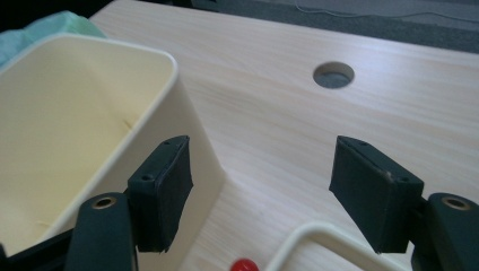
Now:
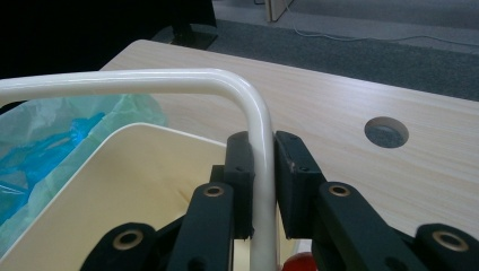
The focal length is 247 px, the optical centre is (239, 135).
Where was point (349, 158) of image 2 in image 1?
[293, 98]
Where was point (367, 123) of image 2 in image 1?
[317, 67]
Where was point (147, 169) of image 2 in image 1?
[83, 89]
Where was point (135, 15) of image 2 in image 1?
out of view
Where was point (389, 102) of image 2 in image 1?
[343, 48]
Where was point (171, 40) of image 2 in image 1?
hidden
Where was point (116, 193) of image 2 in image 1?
[49, 105]
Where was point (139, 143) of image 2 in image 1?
[68, 58]
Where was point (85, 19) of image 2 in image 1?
out of view
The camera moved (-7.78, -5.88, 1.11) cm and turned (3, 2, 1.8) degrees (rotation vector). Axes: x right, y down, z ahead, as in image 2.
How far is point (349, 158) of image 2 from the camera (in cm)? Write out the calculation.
In image 1: (293, 98)
Lens distortion: small
Corrected for the turn = (293, 98) rotated by (-3, -2, -1.8) degrees = (283, 110)
Shift in x = 283 - 349 = -66 px
Pixels from centre = 283 - 239 = 44 px
Depth = (focal length · move right - pixels from centre · move ahead) / shift = (247 · (-7.78) - 44 · 1.11) / (-66) = (-1921.66 - 48.84) / (-66) = -1970.5 / (-66) = 29.9 cm
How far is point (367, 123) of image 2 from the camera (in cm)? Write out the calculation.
In image 1: (317, 67)
Lens distortion: small
Corrected for the turn = (317, 67) rotated by (-3, -2, -1.8) degrees = (305, 79)
Shift in x = 305 - 367 = -62 px
Pixels from centre = 305 - 239 = 66 px
Depth = (focal length · move right - pixels from centre · move ahead) / shift = (247 · (-7.78) - 66 · 1.11) / (-62) = (-1921.66 - 73.26) / (-62) = -1994.92 / (-62) = 32.2 cm
